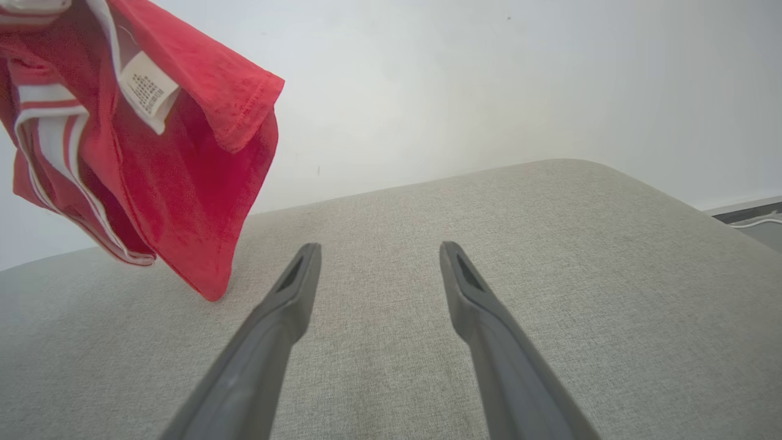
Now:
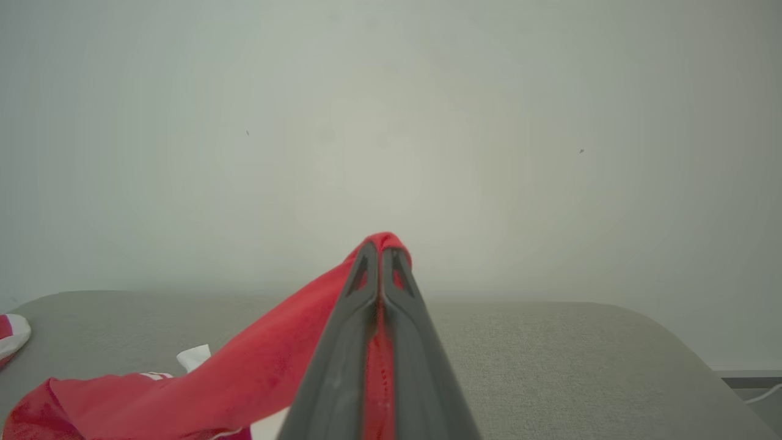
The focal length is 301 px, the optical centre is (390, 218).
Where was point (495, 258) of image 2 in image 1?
[450, 146]
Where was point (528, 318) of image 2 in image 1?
[484, 175]
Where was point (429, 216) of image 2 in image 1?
[379, 115]
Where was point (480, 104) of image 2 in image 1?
out of view
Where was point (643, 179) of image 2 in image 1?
[568, 38]
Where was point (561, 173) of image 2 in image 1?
[494, 45]
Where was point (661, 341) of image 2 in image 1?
[601, 168]
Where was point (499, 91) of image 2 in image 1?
out of view
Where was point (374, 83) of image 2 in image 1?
out of view
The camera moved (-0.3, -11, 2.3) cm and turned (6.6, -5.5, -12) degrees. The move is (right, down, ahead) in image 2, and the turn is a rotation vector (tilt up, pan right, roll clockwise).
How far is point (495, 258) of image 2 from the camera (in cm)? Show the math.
Match in image 1: (450, 146)
Lens distortion: small
With the camera's turn undone = (450, 146) rotated by (-6.6, 5.5, 12) degrees = (489, 197)
Parallax in y = 197 − 258 = -61 px
Pixels from centre = 197 − 218 = -21 px
Depth = (focal length × move down − pixels from centre × move ahead) ÷ parallax = (301 × (-11) − (-21) × 2.3) ÷ (-61) = (-3311 − (-48.3)) ÷ (-61) = -3262.7 ÷ (-61) = 53.5 cm
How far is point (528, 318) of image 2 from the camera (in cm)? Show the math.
Match in image 1: (484, 175)
Lens distortion: small
With the camera's turn undone = (484, 175) rotated by (-6.6, 5.5, 12) degrees = (519, 233)
Parallax in y = 233 − 318 = -85 px
Pixels from centre = 233 − 218 = 15 px
Depth = (focal length × move down − pixels from centre × move ahead) ÷ parallax = (301 × (-11) − 15 × 2.3) ÷ (-85) = (-3311 − 34.5) ÷ (-85) = -3345.5 ÷ (-85) = 39.4 cm
